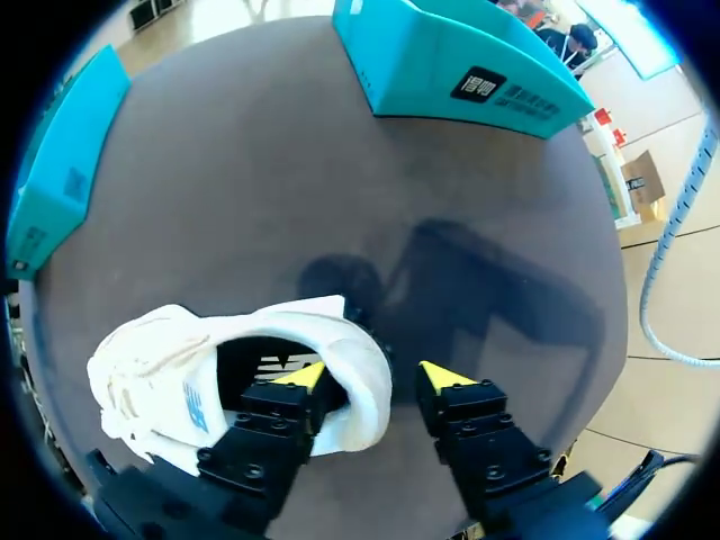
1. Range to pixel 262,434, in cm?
6.1 centimeters
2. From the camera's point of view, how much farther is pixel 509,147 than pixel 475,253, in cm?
3.8 centimeters
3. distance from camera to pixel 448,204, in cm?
23.2 centimeters
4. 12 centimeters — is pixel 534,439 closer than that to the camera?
no
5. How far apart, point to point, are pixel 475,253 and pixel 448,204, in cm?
5.9 centimeters
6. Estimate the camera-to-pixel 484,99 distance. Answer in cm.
20.5 centimeters
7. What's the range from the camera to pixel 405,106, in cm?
21.1 centimeters
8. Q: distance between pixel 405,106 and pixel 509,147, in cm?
17.7 centimeters
